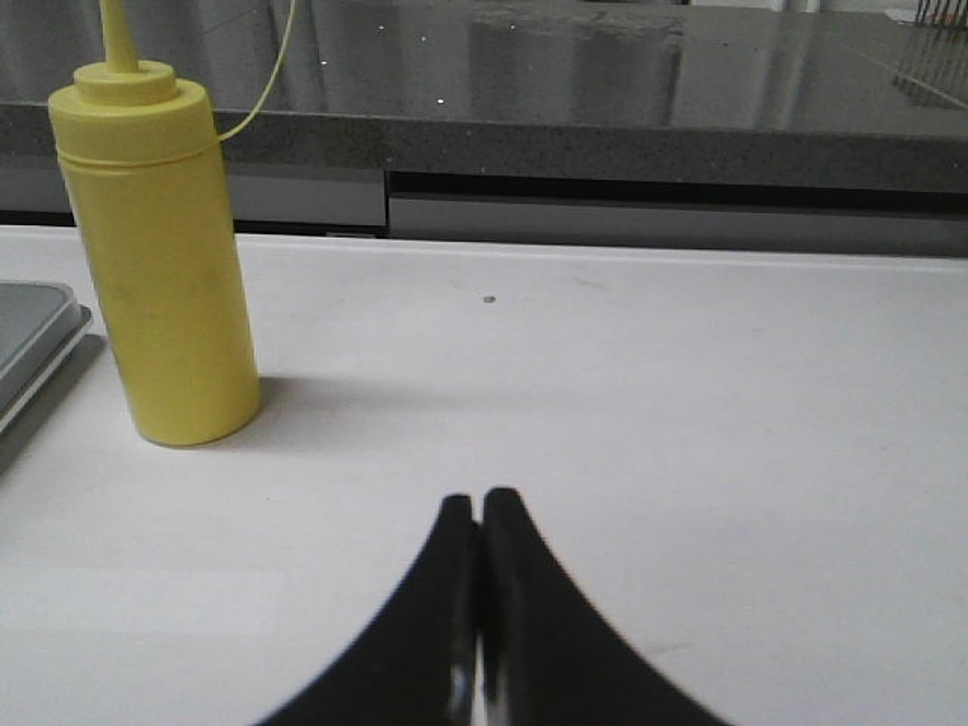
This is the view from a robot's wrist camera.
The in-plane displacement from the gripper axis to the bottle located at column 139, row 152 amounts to 13.4 centimeters left and 3.9 centimeters up.
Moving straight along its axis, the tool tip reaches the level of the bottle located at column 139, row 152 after 19.5 centimeters.
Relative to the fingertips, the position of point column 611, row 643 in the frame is lower.
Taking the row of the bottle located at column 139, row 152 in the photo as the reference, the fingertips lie below it.
